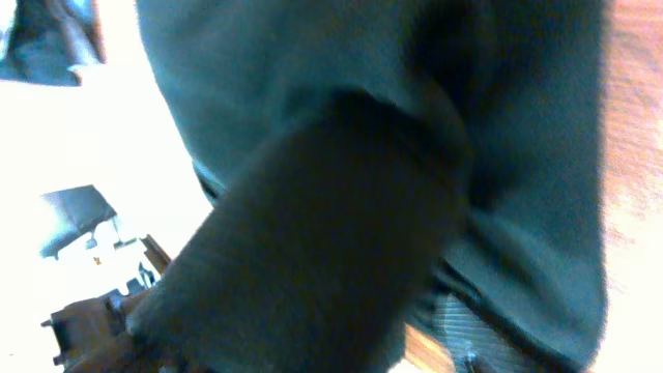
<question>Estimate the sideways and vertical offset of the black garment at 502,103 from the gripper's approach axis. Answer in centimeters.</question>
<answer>5.1 cm right, 5.2 cm up</answer>
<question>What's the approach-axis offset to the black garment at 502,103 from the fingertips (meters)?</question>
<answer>0.027 m</answer>
